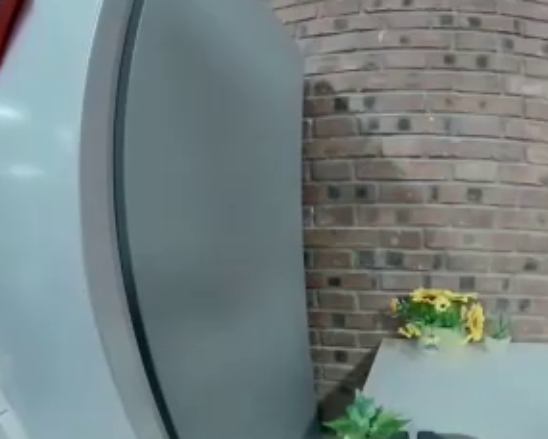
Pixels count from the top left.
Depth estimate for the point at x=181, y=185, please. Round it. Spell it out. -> Fifteen inches.
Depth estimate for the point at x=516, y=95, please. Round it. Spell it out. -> Twenty-two inches.
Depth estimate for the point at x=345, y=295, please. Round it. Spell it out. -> Thirty inches.
